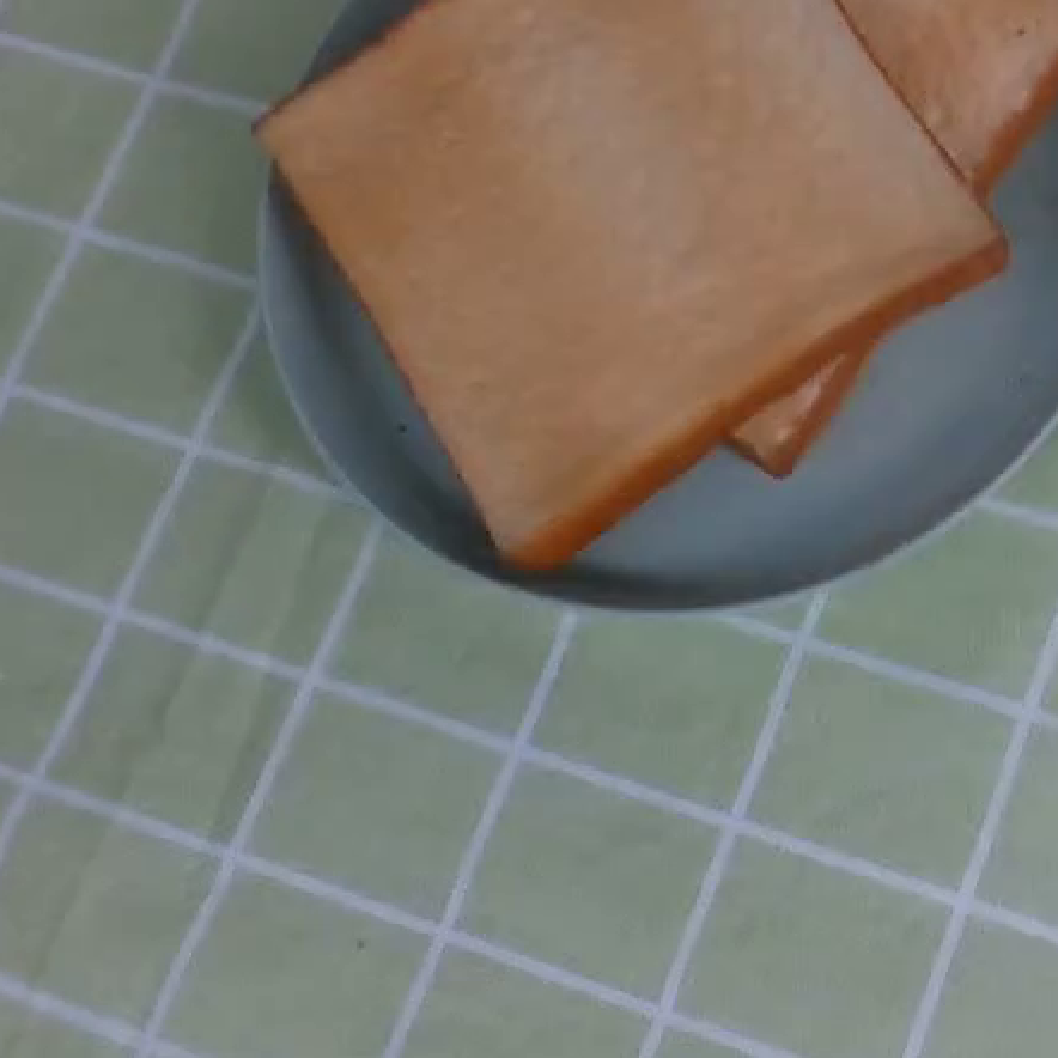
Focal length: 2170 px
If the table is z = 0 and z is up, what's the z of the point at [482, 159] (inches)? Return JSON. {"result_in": 1.5}
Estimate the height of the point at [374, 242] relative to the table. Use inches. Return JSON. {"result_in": 1.3}
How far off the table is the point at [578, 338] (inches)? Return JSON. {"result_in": 1.3}
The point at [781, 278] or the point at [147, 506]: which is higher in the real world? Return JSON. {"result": "point at [781, 278]"}
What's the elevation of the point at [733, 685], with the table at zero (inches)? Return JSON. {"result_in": 0.0}
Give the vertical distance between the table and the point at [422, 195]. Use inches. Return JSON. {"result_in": 1.4}
